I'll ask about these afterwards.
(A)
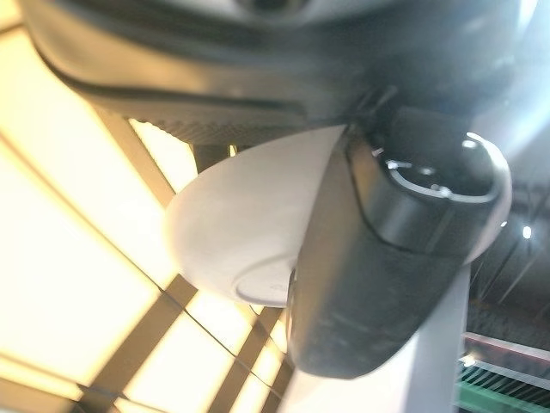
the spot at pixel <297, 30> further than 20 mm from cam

yep

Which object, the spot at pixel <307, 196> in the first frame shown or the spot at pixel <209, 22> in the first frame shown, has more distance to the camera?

the spot at pixel <307, 196> in the first frame shown

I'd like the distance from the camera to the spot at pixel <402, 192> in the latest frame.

about 47 mm

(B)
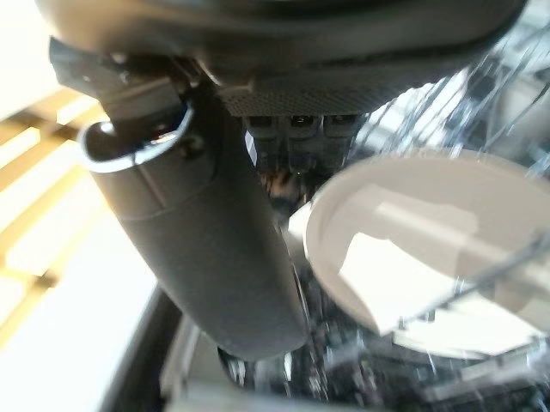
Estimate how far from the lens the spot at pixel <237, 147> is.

about 61 mm

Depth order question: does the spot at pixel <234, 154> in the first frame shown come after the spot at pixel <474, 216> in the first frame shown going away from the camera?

yep

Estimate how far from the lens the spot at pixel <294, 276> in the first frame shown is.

about 83 mm

